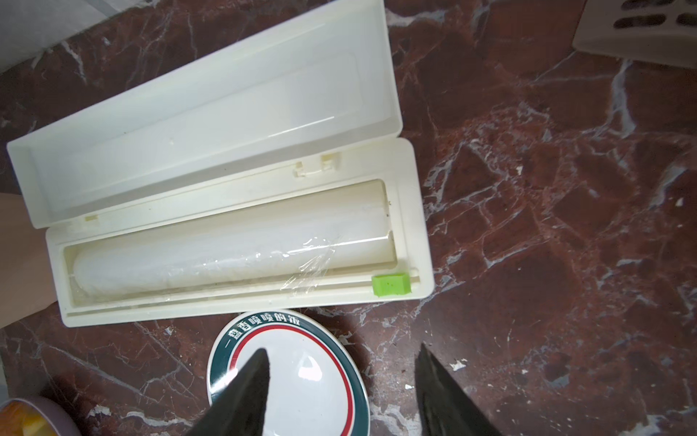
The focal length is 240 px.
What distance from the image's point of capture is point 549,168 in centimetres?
19.2

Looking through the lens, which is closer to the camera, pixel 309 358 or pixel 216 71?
pixel 216 71

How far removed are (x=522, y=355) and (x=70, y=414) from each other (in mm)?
608

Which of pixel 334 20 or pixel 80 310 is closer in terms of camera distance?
pixel 334 20

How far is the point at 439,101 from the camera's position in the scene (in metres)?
0.208

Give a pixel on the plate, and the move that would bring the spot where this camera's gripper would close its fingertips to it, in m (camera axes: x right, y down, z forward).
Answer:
(309,392), offset (-0.034, 0.119, 0.162)

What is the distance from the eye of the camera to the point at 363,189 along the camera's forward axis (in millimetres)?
160

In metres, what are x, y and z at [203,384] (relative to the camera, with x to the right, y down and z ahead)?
(-0.167, 0.187, 0.299)

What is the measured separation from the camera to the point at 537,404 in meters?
0.207

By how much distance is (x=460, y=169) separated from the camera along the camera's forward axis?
0.682 feet

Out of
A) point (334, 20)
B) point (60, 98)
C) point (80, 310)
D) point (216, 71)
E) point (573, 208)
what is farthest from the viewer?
point (60, 98)

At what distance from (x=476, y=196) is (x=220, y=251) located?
21.3 centimetres

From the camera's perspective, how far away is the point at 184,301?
0.202 meters

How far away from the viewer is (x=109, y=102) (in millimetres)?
182

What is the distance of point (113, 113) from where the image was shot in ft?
0.613

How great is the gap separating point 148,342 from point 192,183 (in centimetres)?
25.9

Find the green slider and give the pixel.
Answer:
(390, 283)

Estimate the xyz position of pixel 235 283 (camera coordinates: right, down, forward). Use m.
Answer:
(-0.083, 0.047, 0.194)

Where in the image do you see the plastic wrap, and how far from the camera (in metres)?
[313,260], 0.168 metres

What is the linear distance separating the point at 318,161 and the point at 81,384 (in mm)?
490
